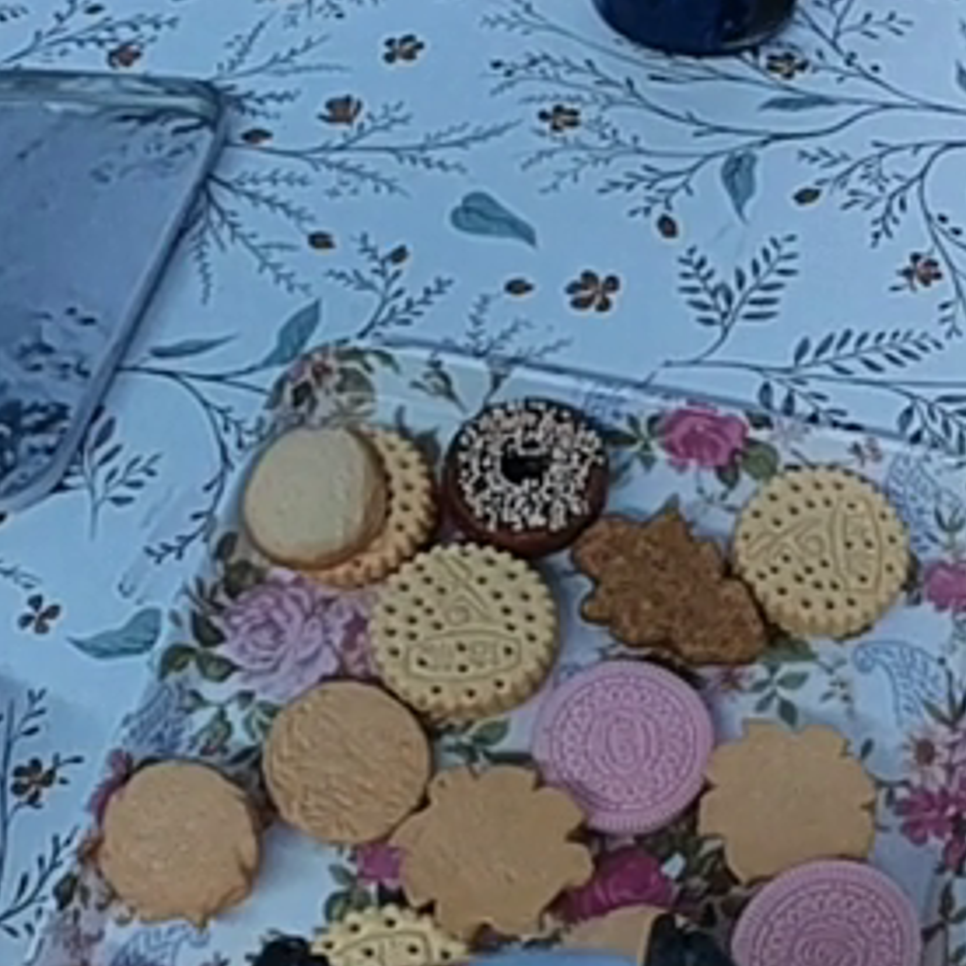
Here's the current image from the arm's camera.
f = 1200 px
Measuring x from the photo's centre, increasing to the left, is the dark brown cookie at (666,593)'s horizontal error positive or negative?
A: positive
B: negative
B
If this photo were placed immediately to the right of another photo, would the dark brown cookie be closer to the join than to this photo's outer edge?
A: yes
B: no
B
